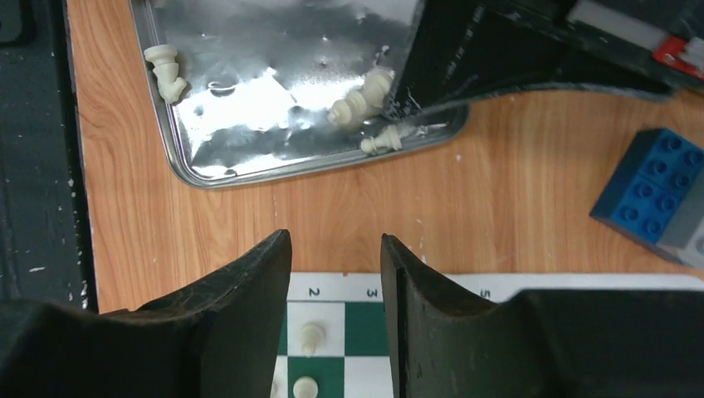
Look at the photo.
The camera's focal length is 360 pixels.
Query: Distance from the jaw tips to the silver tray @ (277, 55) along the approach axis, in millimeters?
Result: 125
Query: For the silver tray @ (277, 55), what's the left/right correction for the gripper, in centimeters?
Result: 3.8 left
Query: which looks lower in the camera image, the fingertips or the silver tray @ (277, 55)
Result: the fingertips
